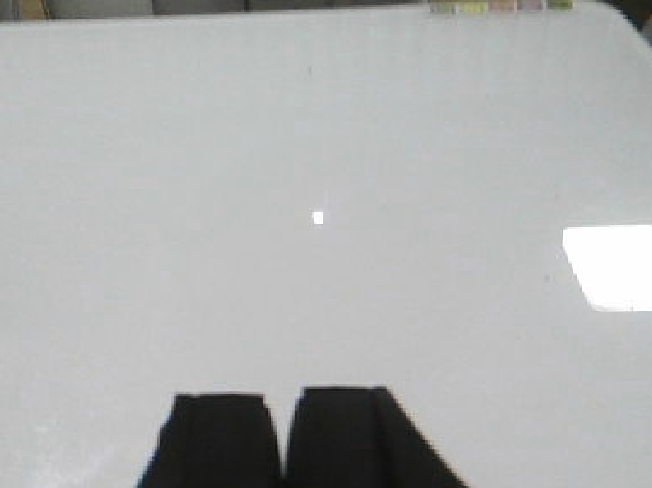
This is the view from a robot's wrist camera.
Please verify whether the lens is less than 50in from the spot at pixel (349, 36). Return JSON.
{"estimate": true}
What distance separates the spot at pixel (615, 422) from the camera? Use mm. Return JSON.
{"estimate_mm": 428}
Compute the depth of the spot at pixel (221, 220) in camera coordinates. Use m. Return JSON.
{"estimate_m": 0.557}
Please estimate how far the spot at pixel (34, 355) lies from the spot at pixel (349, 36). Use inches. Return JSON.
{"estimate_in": 17.9}
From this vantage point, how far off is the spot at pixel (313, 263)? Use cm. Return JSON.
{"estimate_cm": 52.2}
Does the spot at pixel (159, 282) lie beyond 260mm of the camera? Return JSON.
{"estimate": true}
